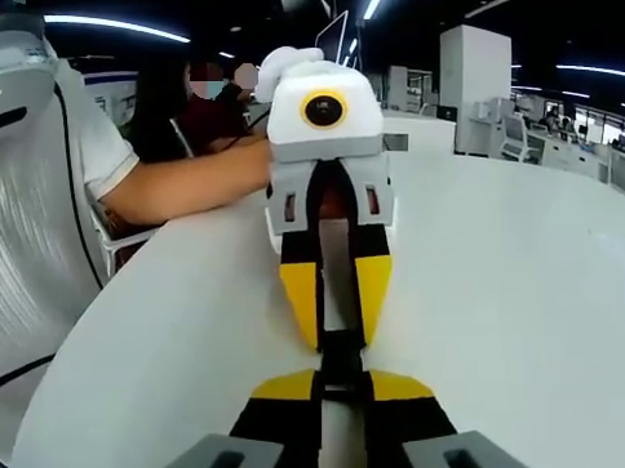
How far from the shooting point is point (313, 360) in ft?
0.445

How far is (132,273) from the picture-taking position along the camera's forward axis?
0.230 meters

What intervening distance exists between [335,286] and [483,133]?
480.8 cm

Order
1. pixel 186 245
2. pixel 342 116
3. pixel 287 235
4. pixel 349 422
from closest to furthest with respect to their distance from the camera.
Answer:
pixel 349 422 < pixel 342 116 < pixel 287 235 < pixel 186 245

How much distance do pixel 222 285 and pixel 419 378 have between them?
0.510ft

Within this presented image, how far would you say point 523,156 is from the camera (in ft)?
7.675

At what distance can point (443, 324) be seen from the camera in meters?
0.146

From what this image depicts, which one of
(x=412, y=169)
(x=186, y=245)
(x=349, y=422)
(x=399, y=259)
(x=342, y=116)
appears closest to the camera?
(x=349, y=422)

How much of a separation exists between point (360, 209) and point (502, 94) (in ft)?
16.986

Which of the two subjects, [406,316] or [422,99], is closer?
[406,316]

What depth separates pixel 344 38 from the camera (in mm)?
650

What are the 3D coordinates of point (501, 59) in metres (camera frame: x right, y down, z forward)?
(3.148, -3.196, 3.141)

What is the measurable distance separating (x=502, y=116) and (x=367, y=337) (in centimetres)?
421.7

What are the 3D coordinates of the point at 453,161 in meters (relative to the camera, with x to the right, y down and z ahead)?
(0.314, -0.170, 0.539)

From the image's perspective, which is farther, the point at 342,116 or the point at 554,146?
the point at 554,146

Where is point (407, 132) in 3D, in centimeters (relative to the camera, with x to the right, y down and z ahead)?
(69.8, -79.0, 186.8)

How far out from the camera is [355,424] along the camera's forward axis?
0.099 m

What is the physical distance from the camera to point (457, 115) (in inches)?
151.53

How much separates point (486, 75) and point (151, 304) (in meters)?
5.204

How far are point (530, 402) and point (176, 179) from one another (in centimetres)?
40.3

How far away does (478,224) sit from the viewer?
0.259 m

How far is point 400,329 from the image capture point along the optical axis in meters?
0.148
